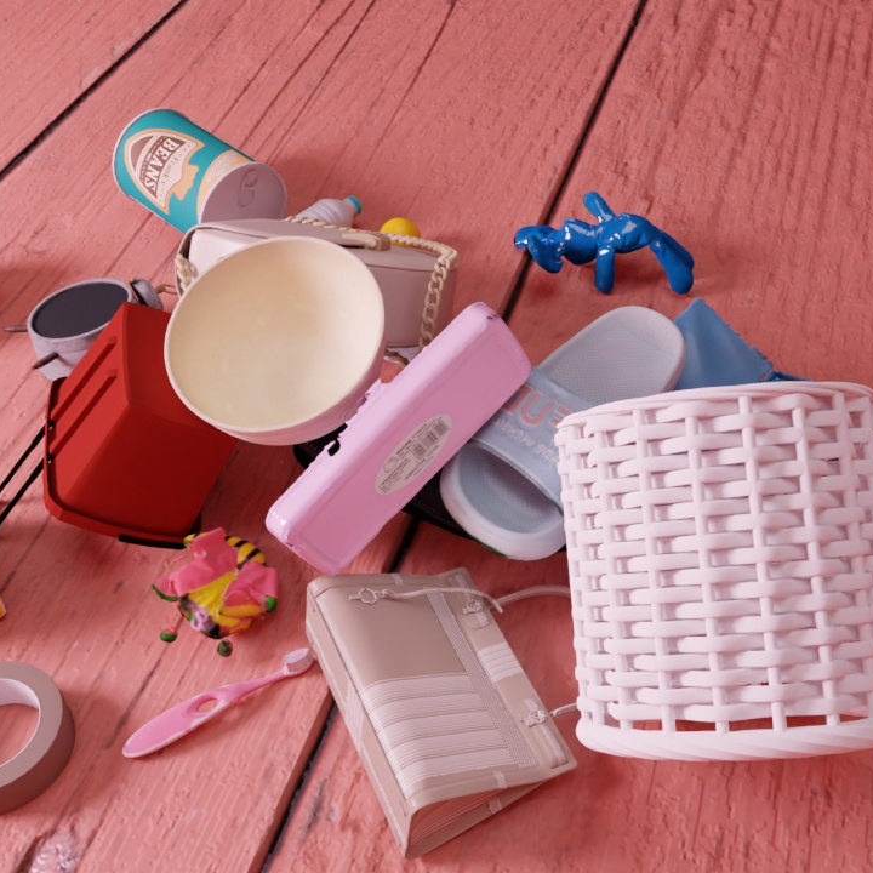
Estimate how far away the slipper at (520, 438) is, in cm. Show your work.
Opposite edges: (645, 307), (480, 542)
True size across the line of sight ~ 20.1 cm
Size in pixels = sqrt((645 - 480)**2 + (542 - 307)**2) = 287 px
Focal length ~ 1110 px
Depth = focal length * true size / size in pixels = 1110 * 20.1 / 287 = 77.7 cm
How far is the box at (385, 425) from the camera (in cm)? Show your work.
Opposite edges: (507, 325), (289, 550)
True size across the line of sight ~ 21.2 cm
Size in pixels = sqrt((507 - 289)**2 + (550 - 325)**2) = 313 px
Depth = focal length * true size / size in pixels = 1110 * 21.2 / 313 = 75.2 cm
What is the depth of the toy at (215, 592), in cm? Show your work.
Opposite edges: (221, 528), (221, 656)
True size across the line of sight ~ 8.9 cm
Size in pixels = 656 - 528 = 128 px
Depth = focal length * true size / size in pixels = 1110 * 8.9 / 128 = 77.2 cm
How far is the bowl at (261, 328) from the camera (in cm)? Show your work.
Opposite edges: (164, 345), (385, 345)
True size across the line of sight ~ 15.1 cm
Size in pixels = 385 - 164 = 221 px
Depth = focal length * true size / size in pixels = 1110 * 15.1 / 221 = 75.8 cm
